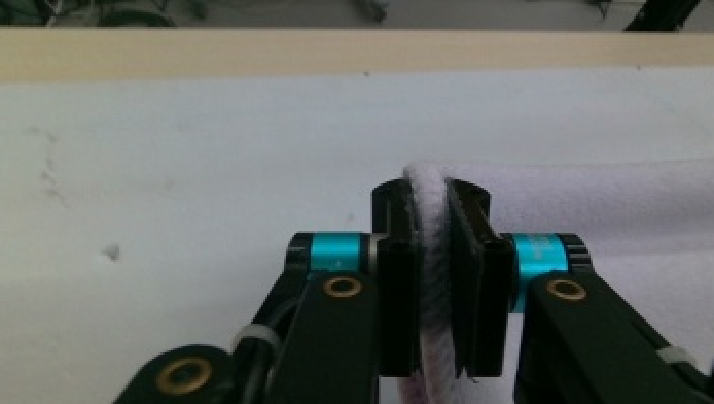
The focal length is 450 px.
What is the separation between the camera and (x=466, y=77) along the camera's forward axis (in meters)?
0.255

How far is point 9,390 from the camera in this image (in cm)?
12.6

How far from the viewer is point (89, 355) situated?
0.134m

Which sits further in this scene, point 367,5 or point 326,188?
point 367,5

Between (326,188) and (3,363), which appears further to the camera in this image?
(326,188)

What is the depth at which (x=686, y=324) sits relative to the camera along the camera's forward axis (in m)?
0.170

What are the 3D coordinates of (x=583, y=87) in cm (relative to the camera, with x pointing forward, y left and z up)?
(27.0, -14.2, 7.1)

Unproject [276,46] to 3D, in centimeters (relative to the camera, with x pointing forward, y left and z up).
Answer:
(26.3, 4.7, 9.1)

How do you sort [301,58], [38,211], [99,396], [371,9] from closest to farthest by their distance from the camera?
[99,396] → [38,211] → [301,58] → [371,9]

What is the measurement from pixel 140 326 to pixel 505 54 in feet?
0.893

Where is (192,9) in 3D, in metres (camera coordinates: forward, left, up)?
(1.377, 0.498, 0.585)

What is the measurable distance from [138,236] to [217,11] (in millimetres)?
1411

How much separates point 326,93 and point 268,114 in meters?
0.033

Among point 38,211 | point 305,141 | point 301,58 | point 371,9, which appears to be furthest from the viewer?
point 371,9

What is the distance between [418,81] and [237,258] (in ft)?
0.470

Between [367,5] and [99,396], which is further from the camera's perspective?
[367,5]

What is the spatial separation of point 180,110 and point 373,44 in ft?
0.444

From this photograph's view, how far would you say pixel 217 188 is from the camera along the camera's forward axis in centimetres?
17.8

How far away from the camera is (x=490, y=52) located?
30.0 centimetres

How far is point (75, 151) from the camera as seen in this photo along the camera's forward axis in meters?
0.180

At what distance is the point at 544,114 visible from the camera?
9.66 inches

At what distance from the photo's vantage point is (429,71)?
253 millimetres

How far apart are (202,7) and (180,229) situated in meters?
1.407
